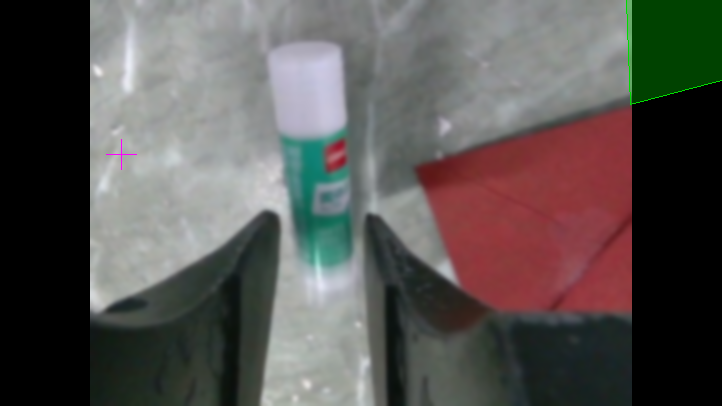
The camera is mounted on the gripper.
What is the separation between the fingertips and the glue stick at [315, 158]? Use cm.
roughly 3.1 centimetres
